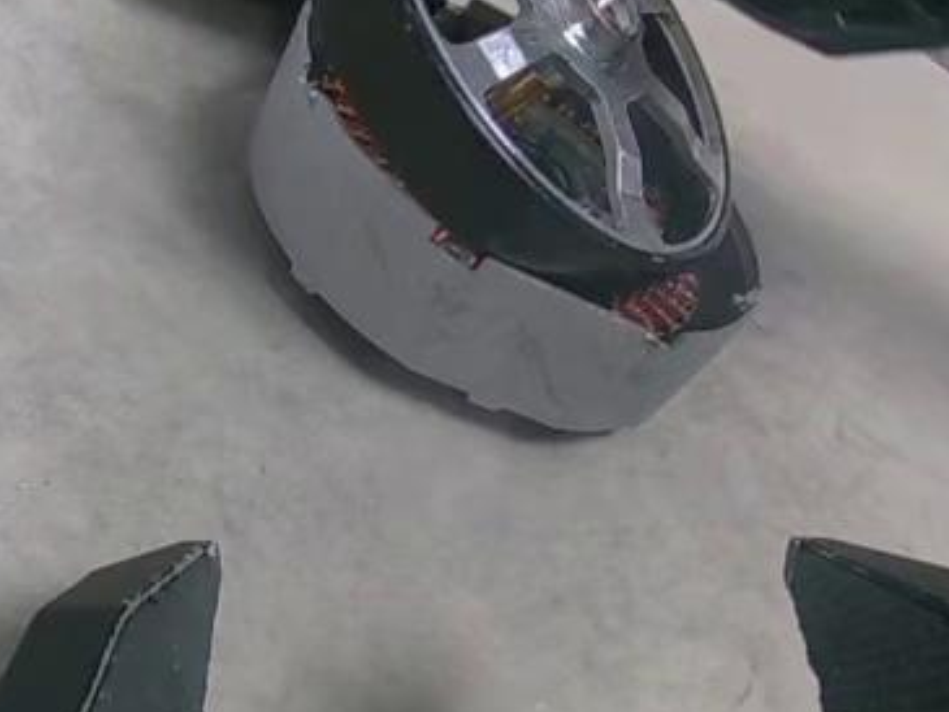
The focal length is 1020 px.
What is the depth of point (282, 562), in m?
0.11
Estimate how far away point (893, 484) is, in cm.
18.9
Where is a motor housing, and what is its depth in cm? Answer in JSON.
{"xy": [443, 323], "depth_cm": 13.1}
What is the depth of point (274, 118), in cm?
13.7
